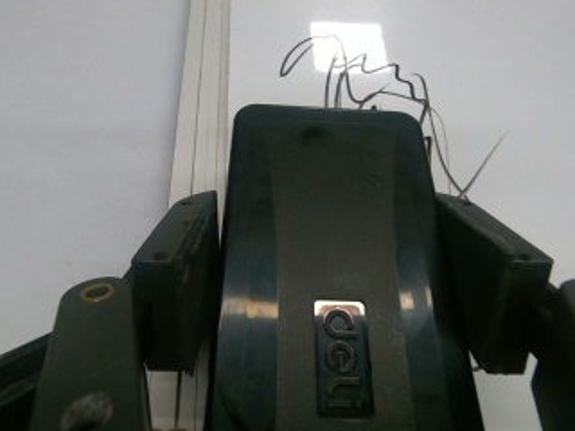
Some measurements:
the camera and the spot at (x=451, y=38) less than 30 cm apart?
Yes
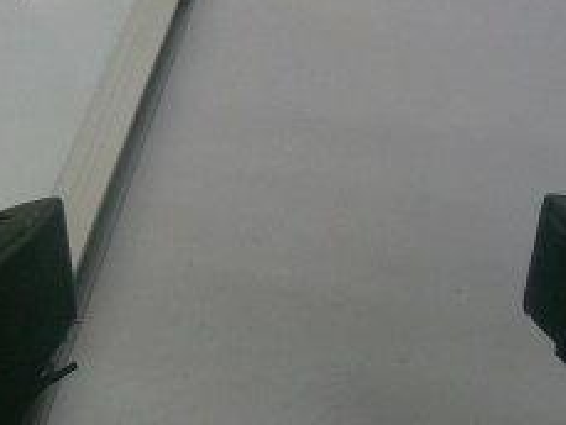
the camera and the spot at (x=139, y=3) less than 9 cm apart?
No
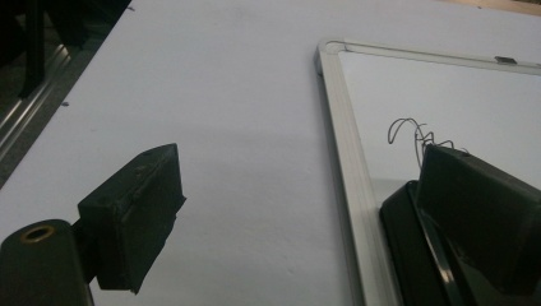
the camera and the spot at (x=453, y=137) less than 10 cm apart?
No
